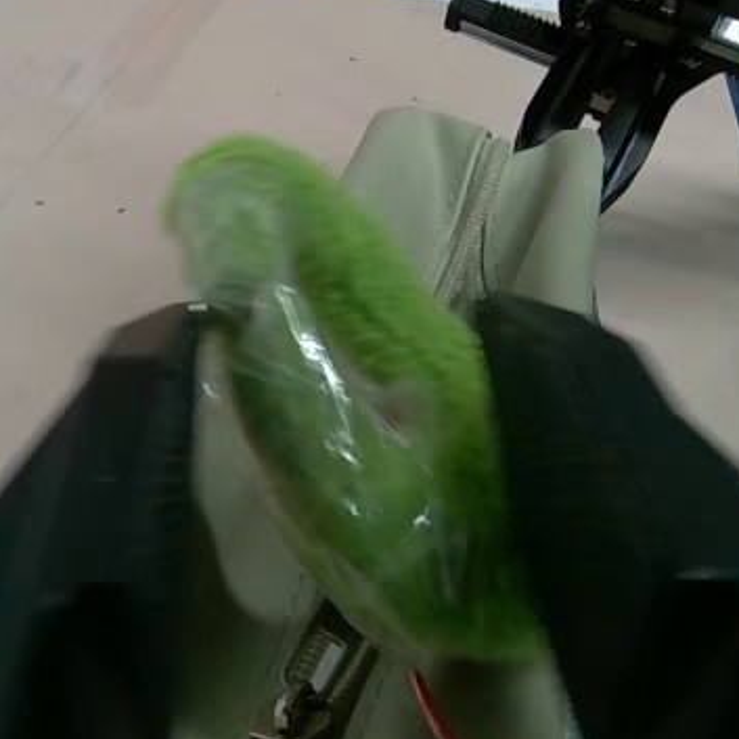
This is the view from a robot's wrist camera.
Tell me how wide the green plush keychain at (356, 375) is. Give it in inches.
1.2 in

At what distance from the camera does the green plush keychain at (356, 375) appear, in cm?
9.9 cm

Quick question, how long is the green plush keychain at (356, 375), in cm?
7.0 cm

